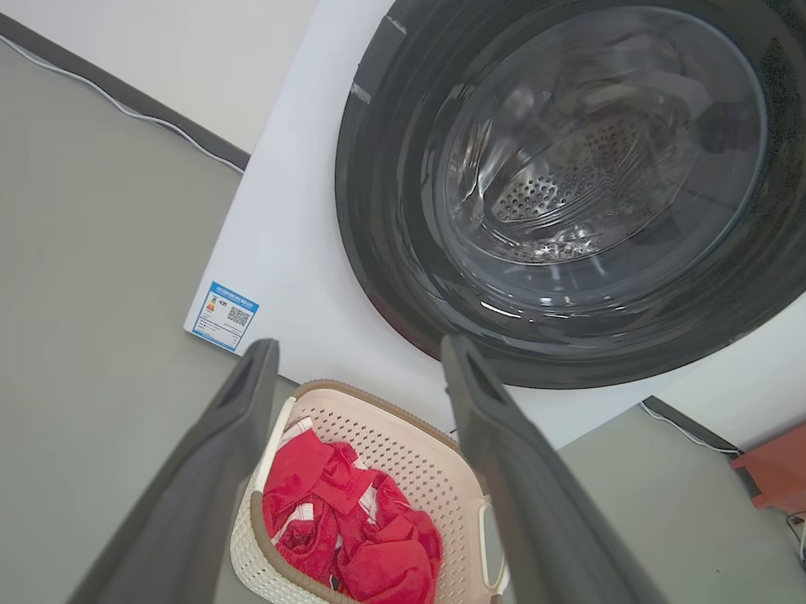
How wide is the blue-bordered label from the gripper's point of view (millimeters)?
Approximately 63 mm.

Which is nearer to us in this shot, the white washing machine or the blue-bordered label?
The white washing machine.

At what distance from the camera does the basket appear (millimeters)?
Approximately 566 mm.

